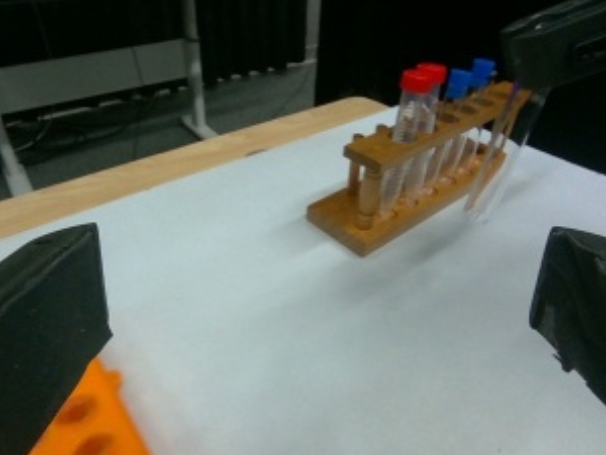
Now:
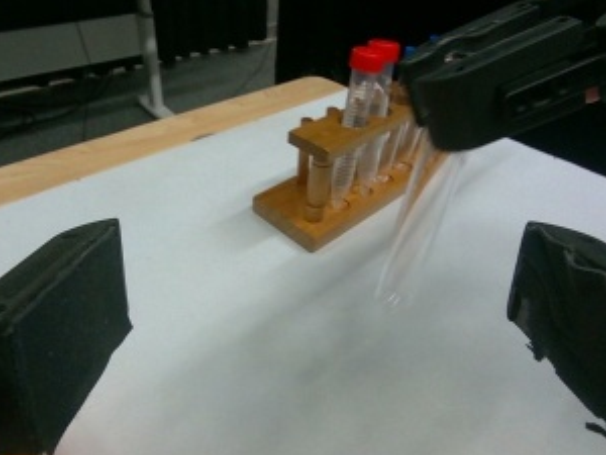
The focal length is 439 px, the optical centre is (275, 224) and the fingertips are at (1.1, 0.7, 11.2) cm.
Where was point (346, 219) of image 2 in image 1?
[394, 227]
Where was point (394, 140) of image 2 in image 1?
[439, 156]
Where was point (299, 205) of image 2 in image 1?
[351, 213]
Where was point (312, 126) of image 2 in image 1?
[364, 141]
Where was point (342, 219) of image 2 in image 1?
[390, 227]
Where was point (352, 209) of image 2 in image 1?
[399, 218]
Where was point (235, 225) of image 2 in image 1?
[289, 232]
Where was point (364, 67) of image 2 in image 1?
[413, 88]
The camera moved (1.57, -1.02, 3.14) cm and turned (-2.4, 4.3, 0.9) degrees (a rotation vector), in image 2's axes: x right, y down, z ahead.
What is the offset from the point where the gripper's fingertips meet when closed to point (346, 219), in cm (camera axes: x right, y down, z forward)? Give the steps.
Match in image 1: (394, 227)
Lens distortion: small
Without the rotation = (394, 227) rotated by (2.4, -4.3, -0.9) degrees = (359, 207)
Disparity in x = 359 - 346 = 13 px
Pixels from centre = 359 - 275 = 84 px
Depth = (focal length * move right - pixels from centre * move ahead) / disparity = (439 * 1.57 - 84 * 3.14) / 13 = (689.23 - 263.76) / 13 = 425.47 / 13 = 32.7 cm
Right of the camera = (x - centre x) * depth / focal length = (346 - 275) * 32.7 / 439 = 5.3 cm
Down from the camera = (y - centre y) * depth / focal length = (219 - 224) * 32.7 / 439 = -0.4 cm
From the fingertips = (right, down, depth) - fingertips = (5.3, -0.4, 32.7) - (1.1, 0.7, 11.2) = (4.2, -1.1, 21.5) cm
Between the fingers? no
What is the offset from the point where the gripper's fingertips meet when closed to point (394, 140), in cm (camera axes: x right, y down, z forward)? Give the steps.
Match in image 1: (439, 156)
Lens distortion: small
Without the rotation = (439, 156) rotated by (2.4, -4.3, -0.9) degrees = (402, 137)
Disparity in x = 402 - 394 = 8 px, too small to triangulate
Depth by eye ~ 35.6 cm
Right of the camera = (x - centre x) * depth / focal length = (394 - 275) * 35.6 / 439 = 9.7 cm
Down from the camera = (y - centre y) * depth / focal length = (140 - 224) * 35.6 / 439 = -6.8 cm
From the fingertips = (right, down, depth) - fingertips = (9.7, -6.8, 35.6) - (1.1, 0.7, 11.2) = (8.6, -7.5, 24.4) cm
Between the fingers? no
